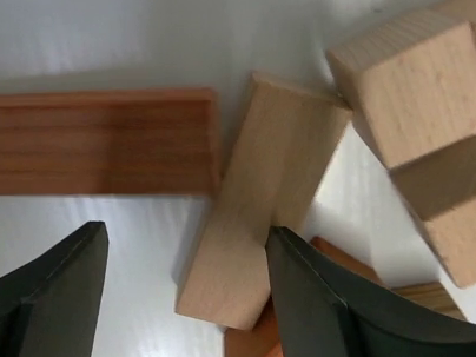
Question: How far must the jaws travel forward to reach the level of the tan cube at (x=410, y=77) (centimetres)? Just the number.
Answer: 0.9

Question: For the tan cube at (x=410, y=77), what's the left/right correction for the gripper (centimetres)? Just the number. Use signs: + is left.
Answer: -5.6

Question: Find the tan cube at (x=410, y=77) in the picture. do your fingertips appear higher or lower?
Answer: lower

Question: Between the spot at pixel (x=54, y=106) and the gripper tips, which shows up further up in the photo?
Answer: the spot at pixel (x=54, y=106)

